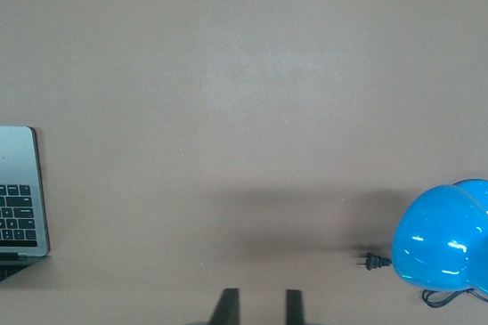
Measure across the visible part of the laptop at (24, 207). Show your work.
Actual size ≈ 22.3 cm
Edge pixels: (24, 126), (24, 268)
Size in the image = 268 − 126 = 142 px
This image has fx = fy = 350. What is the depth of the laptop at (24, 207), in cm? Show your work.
Depth = focal length × actual size / size in the image = 350 × 22.3 / 142 = 55.0 cm
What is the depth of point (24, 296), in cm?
58.4
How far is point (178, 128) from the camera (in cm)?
53.2
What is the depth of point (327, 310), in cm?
59.0
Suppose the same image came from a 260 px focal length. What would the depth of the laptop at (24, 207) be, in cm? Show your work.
Depth = focal length × actual size / size in the image = 260 × 22.3 / 142 = 40.8 cm
